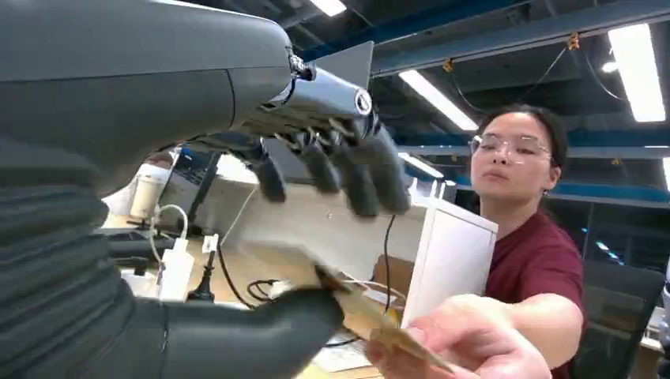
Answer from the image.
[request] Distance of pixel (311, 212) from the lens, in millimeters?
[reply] It's roughly 921 mm from the lens.
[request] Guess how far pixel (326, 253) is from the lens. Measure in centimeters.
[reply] Close to 82.9 cm.
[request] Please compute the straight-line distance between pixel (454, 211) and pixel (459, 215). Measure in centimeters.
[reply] 1.7 cm
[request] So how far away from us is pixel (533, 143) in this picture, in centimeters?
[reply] Somewhere near 65.7 cm.
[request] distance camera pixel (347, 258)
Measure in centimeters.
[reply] It's roughly 77.4 cm from the lens.
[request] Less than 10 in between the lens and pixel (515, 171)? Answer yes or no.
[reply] no
